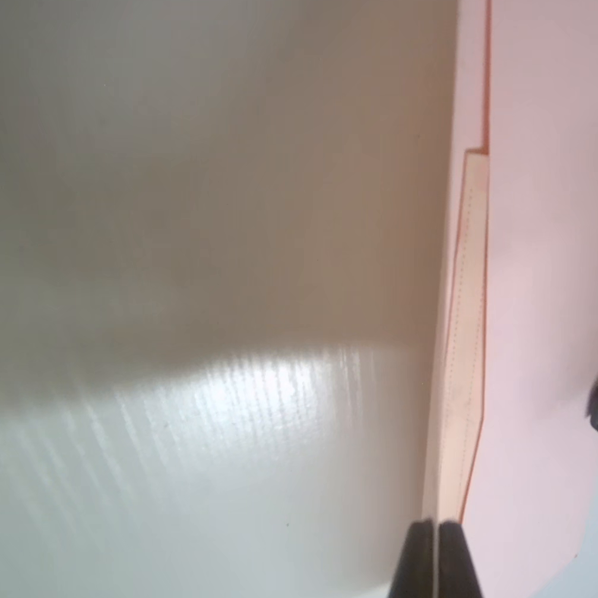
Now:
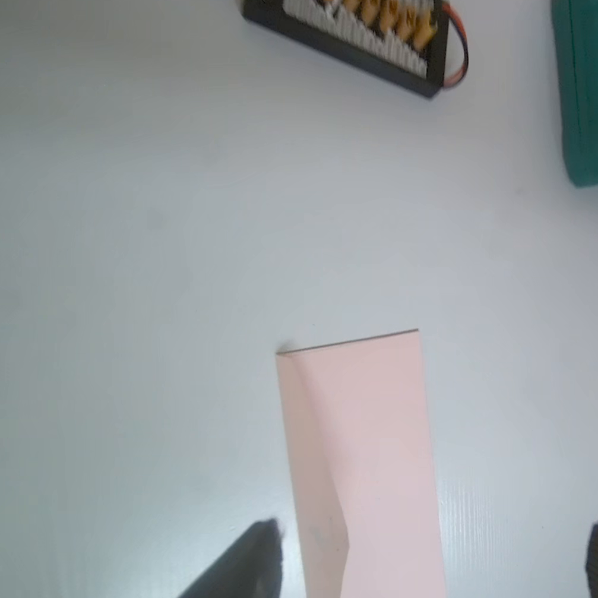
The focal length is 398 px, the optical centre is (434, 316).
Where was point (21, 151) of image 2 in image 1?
out of view
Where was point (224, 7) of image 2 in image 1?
out of view
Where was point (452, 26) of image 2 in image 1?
out of view
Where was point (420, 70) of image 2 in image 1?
out of view
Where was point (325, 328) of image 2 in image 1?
out of view
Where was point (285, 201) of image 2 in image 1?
out of view
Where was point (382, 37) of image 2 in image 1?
out of view
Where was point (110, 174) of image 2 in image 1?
out of view
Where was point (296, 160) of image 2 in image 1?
out of view
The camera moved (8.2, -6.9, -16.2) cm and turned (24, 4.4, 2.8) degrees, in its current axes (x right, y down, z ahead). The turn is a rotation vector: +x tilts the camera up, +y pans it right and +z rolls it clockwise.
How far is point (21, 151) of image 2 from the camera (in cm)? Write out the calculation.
Match in image 1: out of view, so can't triangulate
Depth by eye ≈ 20.8 cm
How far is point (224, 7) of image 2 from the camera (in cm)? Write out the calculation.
Match in image 1: out of view, so can't triangulate
Depth by eye ≈ 25.3 cm
